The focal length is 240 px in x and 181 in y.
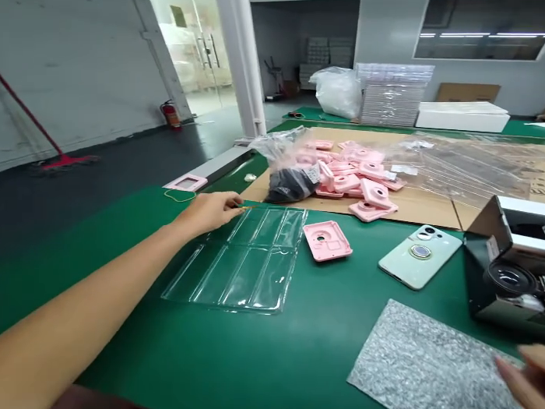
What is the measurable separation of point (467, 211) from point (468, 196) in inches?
2.16

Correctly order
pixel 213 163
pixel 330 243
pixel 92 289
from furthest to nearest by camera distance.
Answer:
pixel 213 163 → pixel 330 243 → pixel 92 289

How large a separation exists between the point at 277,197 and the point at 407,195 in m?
0.32

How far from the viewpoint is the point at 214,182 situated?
0.76 meters

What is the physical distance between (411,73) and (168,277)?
1.24 meters

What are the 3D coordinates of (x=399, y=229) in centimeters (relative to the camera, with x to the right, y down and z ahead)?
(27.0, 7.1, 48.6)

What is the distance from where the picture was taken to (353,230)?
1.614 feet

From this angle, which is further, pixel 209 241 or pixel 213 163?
pixel 213 163

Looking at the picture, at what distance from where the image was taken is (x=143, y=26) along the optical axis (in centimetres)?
263.5

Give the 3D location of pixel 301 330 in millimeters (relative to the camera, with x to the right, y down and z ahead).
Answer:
(42, 217, 350)

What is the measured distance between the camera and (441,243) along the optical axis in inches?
16.11

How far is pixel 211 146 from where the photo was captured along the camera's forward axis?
177.83 inches

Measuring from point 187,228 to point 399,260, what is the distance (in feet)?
1.15

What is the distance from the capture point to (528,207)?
0.28 meters

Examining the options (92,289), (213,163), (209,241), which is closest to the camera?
(92,289)

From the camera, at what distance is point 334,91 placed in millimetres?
1203

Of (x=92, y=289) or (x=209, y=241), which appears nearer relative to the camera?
(x=92, y=289)

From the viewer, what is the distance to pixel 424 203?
518 millimetres

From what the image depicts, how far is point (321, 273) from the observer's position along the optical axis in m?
0.41

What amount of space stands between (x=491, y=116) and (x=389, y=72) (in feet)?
1.83

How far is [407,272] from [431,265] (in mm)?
48

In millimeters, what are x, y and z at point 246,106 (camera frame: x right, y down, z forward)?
(-94, -459, 840)
